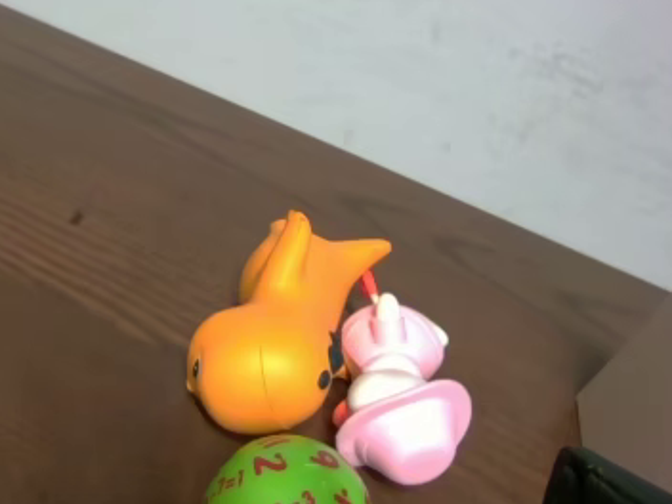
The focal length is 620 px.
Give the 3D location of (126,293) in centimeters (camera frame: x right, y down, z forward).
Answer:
(-12.3, 2.4, 35.0)

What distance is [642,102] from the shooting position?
564 mm

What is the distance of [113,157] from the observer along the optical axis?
0.46m

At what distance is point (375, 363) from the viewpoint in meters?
0.32

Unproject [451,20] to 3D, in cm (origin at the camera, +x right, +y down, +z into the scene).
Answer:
(9.7, -20.0, 55.6)

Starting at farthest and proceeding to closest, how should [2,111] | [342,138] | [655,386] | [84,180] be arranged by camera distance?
[342,138] > [2,111] > [84,180] > [655,386]

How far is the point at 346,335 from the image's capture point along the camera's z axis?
345mm

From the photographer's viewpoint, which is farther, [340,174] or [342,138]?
[342,138]

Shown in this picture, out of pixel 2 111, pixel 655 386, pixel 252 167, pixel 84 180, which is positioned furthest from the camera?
pixel 252 167

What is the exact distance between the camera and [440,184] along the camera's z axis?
0.63 metres

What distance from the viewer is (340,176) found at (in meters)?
0.58

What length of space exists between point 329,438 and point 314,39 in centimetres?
39.2

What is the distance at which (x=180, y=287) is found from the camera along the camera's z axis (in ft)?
1.22

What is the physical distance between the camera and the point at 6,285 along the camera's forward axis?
31.9cm

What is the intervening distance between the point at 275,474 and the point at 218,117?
43.4cm

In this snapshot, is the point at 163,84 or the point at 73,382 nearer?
the point at 73,382

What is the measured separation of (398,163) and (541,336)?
225 mm

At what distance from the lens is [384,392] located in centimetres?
30.1

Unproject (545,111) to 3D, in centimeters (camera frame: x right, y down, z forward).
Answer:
(18.1, -12.3, 58.0)

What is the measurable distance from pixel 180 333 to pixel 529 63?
39.3 cm

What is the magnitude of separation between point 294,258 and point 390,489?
125mm

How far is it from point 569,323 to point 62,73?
487 mm

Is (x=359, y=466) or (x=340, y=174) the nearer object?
(x=359, y=466)
